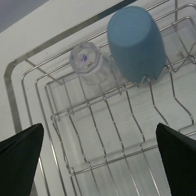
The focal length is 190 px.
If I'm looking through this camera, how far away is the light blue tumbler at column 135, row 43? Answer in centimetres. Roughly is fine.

22 cm

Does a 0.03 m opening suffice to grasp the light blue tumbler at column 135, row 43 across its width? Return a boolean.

False

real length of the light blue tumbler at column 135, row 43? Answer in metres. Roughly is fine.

0.10 m

